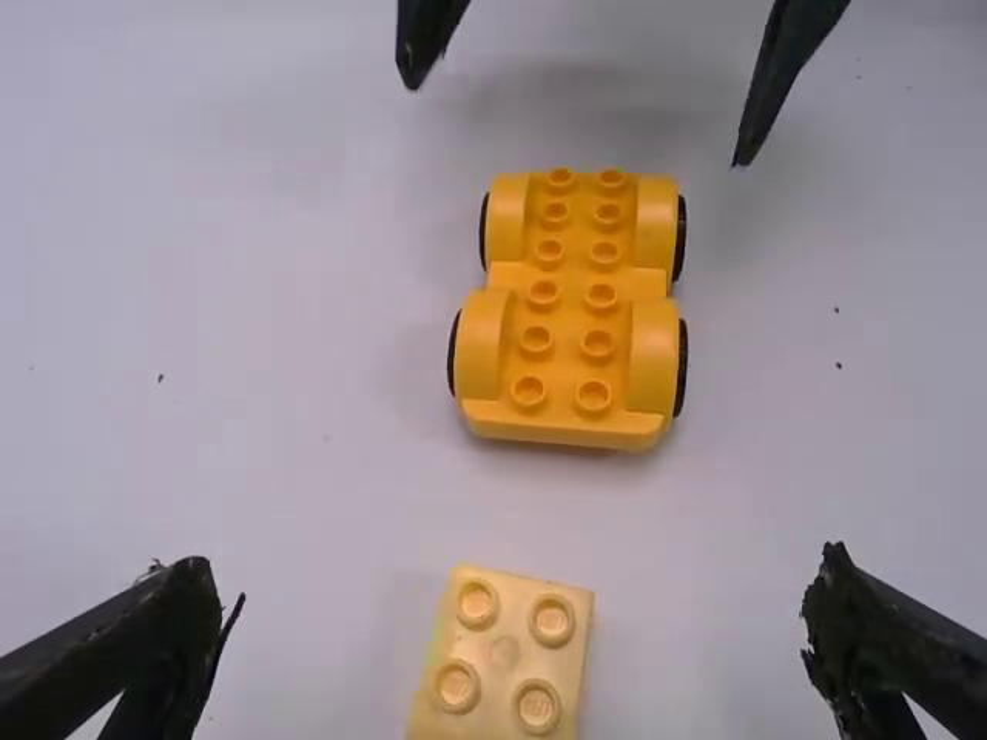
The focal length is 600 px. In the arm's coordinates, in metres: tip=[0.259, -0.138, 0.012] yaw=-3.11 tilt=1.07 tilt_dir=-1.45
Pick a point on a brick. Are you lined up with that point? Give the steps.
Brick: pixel (505, 659)
Where the gripper would land if lowered straight down: (536, 639)
Offset right in the picture: about -0.007 m
Offset up in the picture: about -0.004 m
Picture right, in the arm's axes = (cos(yaw), sin(yaw)) = (cos(-3.11), sin(-3.11)) = (-1.000, -0.032)
Picture up, in the arm's axes = (-sin(yaw), cos(yaw)) = (0.032, -1.000)
Move = offset right * picture right + offset up * picture up = -0.007 * (-1.000, -0.032) + (-0.004) * (0.032, -1.000) = (0.007, 0.004) m
New position = tip + move = (0.259, -0.138) + (0.007, 0.004) = (0.266, -0.134) m
Distance to move = sqrt(0.007^2 + 0.004^2) = 0.008 m
Lined up (within 0.02 m)? 0.008 < 0.02, so yes
